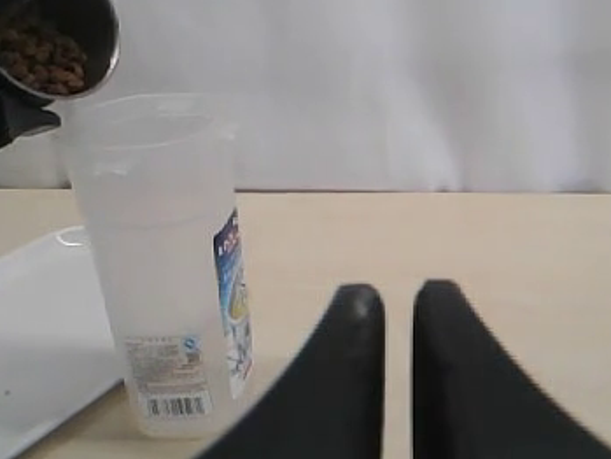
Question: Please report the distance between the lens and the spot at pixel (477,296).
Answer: The spot at pixel (477,296) sits about 0.561 m away.

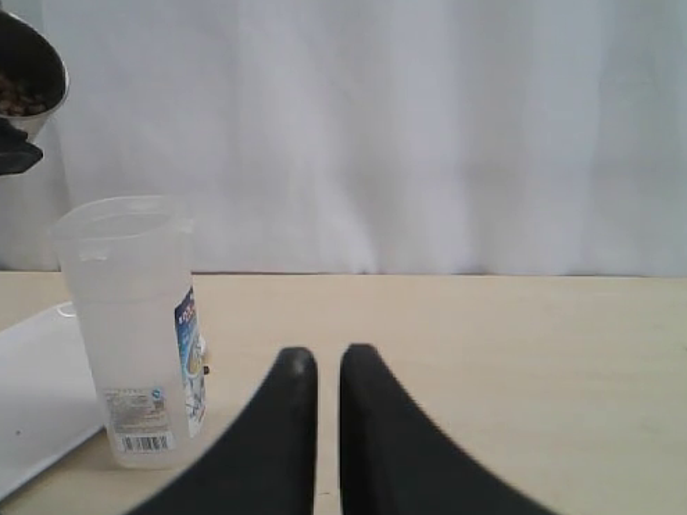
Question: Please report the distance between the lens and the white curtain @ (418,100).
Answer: The white curtain @ (418,100) sits about 0.644 m away.

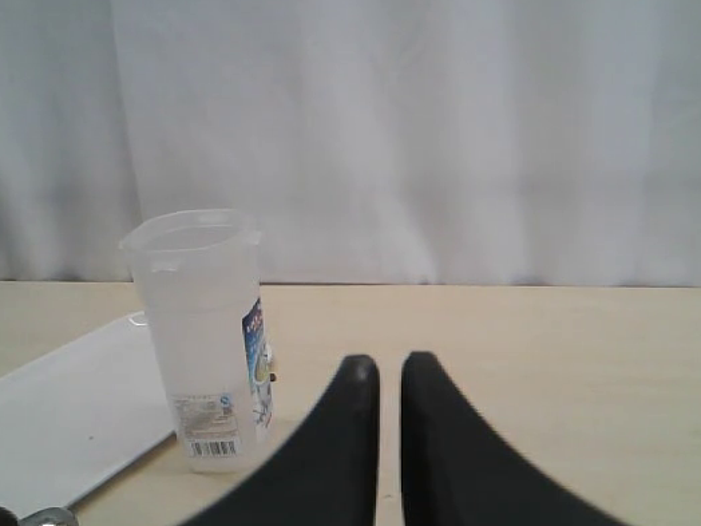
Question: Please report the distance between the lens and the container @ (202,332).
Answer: The container @ (202,332) sits about 0.405 m away.

